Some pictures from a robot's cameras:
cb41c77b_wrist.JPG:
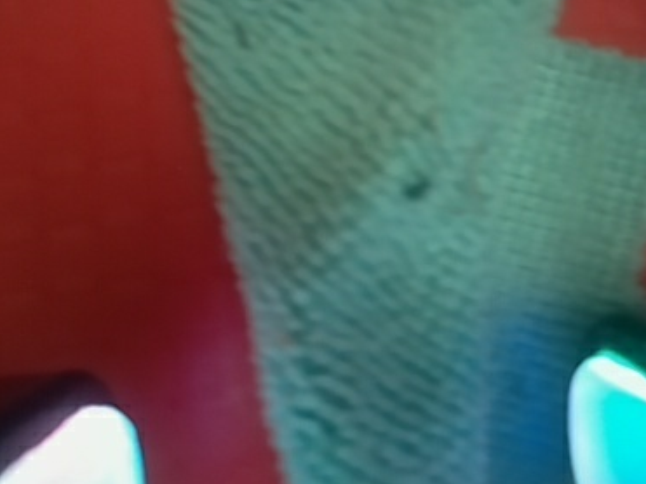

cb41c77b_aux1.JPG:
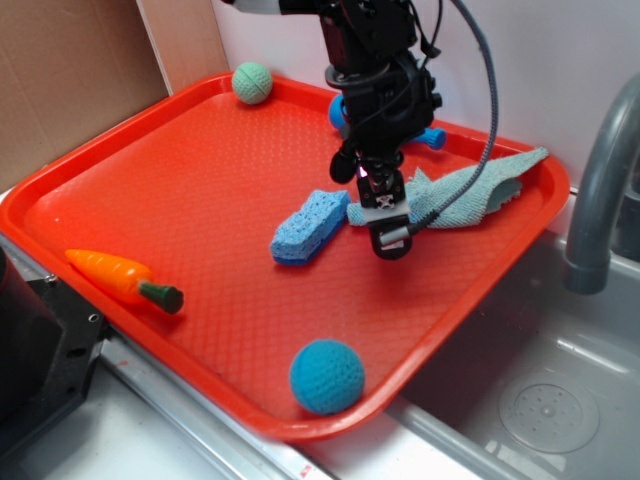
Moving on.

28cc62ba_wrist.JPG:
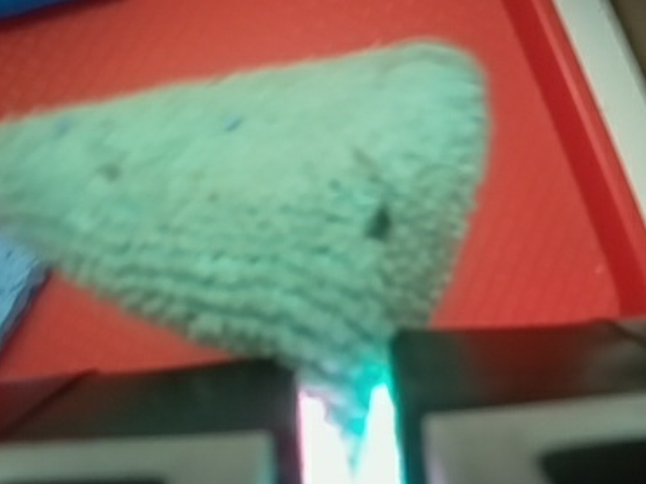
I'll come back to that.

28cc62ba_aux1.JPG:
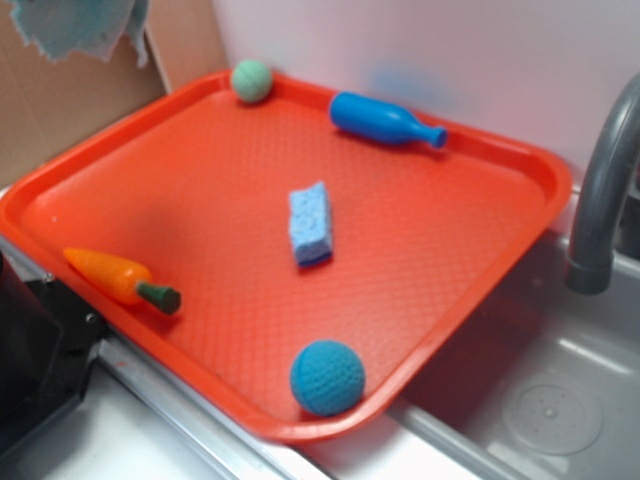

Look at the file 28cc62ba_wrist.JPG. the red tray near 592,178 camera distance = 28.4 cm
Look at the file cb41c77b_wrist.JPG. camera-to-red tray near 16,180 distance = 10.4 cm
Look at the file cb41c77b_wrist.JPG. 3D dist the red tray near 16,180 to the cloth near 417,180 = 7.2 cm
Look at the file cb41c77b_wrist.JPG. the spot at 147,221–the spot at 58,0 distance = 4.5 cm
